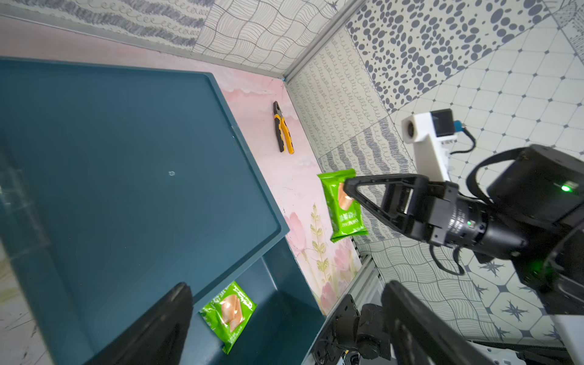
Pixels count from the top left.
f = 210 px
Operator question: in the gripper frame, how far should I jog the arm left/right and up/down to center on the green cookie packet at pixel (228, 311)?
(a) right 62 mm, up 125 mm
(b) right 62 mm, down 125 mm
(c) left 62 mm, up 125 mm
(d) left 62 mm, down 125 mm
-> (d) left 62 mm, down 125 mm
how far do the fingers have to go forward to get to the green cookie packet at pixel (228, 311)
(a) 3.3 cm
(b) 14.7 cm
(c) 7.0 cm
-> (c) 7.0 cm
